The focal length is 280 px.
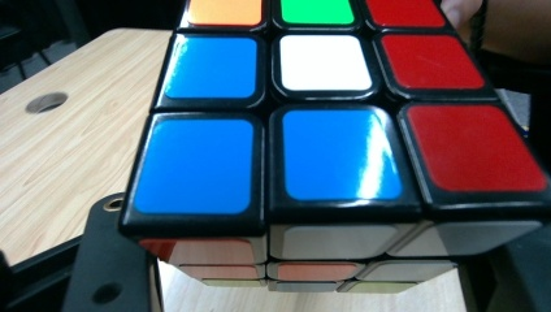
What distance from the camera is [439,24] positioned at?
74 mm

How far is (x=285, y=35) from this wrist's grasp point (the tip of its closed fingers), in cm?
5.1

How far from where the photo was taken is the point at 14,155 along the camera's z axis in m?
0.297

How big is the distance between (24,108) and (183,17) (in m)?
0.416

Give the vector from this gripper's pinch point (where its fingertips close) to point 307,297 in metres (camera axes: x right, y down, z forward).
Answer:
(0.011, 0.091, 0.074)

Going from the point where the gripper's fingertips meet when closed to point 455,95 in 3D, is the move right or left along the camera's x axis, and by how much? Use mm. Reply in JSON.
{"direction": "right", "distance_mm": 29}

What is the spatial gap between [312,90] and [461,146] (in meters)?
0.032

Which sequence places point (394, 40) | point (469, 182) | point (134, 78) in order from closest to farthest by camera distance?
point (469, 182)
point (394, 40)
point (134, 78)

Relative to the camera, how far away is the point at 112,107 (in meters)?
0.354

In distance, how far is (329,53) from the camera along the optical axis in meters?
0.069

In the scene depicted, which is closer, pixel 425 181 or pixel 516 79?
pixel 425 181

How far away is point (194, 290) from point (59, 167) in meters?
0.203

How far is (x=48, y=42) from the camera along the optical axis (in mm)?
1826

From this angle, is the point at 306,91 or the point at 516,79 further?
the point at 516,79

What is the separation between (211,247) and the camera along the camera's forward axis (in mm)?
55

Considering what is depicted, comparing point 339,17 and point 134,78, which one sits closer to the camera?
point 339,17

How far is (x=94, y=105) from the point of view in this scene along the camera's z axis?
0.359m

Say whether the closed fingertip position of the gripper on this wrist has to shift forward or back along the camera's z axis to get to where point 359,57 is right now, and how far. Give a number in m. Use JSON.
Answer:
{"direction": "back", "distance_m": 0.044}

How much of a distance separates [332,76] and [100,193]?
0.263m

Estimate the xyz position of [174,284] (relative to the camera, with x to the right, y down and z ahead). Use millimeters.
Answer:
(-70, 89, 194)

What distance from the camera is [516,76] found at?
0.314m

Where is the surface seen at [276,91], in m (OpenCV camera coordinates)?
(0.000, -0.015, 0.064)

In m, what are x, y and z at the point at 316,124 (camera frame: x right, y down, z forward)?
(0.008, -0.007, 0.058)

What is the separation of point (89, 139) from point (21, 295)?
28.9cm

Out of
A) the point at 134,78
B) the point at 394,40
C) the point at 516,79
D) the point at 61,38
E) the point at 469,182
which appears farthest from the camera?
the point at 61,38

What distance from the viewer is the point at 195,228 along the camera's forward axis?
0.160 ft

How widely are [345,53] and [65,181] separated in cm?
29.9
